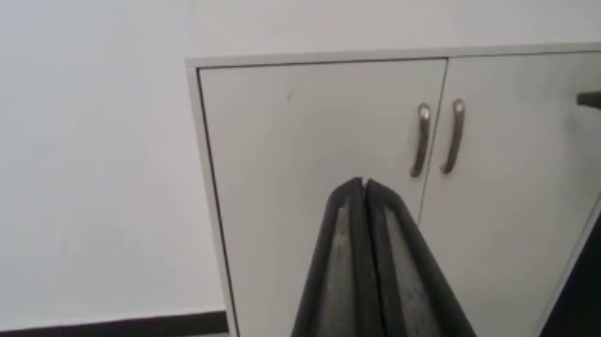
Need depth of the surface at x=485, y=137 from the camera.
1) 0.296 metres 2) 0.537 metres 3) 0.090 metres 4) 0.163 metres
2
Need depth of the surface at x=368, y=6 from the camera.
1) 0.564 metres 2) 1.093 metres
1
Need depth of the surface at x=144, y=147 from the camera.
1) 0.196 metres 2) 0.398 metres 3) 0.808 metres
3
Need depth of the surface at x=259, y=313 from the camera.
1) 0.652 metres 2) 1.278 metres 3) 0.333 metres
1
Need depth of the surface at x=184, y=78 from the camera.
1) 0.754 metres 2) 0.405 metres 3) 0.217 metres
1
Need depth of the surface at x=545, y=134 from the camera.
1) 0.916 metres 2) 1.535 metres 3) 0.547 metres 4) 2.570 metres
3
